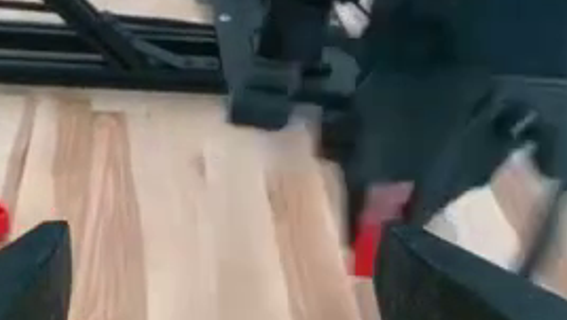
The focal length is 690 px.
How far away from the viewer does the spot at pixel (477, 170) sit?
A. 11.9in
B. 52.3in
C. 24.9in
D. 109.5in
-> A. 11.9in
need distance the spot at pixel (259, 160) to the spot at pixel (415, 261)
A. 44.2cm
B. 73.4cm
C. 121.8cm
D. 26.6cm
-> A. 44.2cm
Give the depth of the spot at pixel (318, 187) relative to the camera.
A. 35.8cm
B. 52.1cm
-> B. 52.1cm
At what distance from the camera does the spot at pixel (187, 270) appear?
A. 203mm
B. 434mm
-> B. 434mm
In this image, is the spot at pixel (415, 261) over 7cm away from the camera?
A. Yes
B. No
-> A. Yes
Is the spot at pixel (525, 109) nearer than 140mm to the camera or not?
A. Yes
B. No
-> B. No
